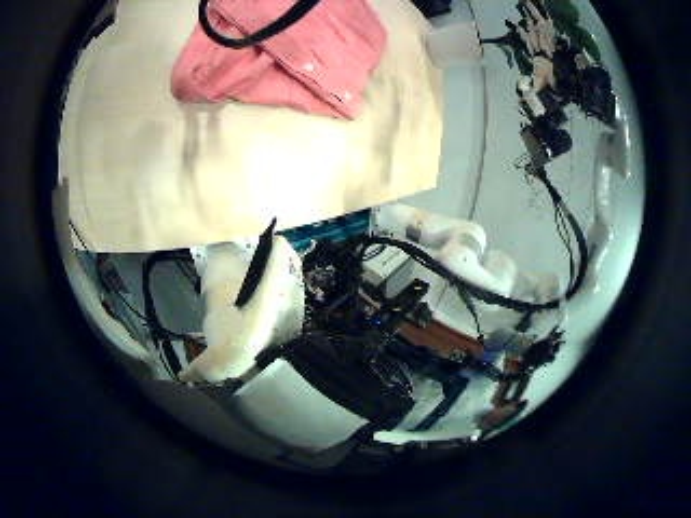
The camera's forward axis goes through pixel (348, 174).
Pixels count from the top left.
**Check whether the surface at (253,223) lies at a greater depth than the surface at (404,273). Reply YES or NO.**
NO

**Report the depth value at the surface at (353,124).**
approximately 0.341 meters

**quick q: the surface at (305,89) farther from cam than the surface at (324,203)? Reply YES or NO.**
NO

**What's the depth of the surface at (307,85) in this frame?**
approximately 0.226 meters

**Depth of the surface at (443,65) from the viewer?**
approximately 0.536 meters

